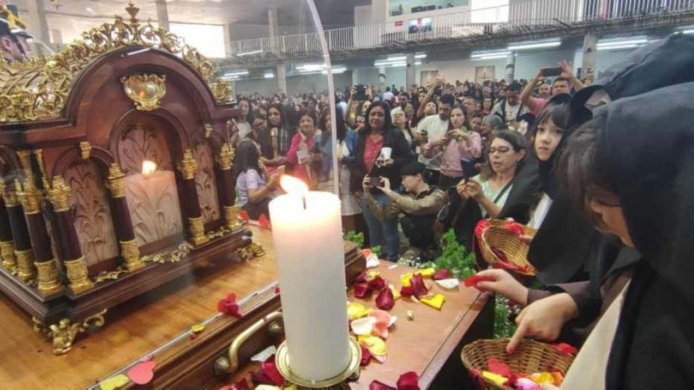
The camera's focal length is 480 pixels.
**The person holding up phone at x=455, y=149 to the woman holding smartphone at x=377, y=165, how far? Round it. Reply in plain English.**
Straight line: 3 feet.

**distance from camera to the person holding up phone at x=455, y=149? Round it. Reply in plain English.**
It's roughly 15 feet from the lens.

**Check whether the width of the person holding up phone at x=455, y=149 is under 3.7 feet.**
yes

